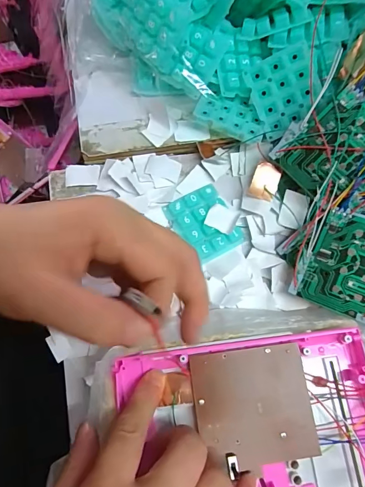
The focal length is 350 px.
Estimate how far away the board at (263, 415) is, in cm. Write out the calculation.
Edges: (232, 350), (257, 473)
True span ≈ 8.0 cm
Apparent span = √((257 - 232)² + (473 - 350)²) = 126 px
Distance = focal length · true span / apparent span = 350 · 8.0 / 126 = 22.2 cm
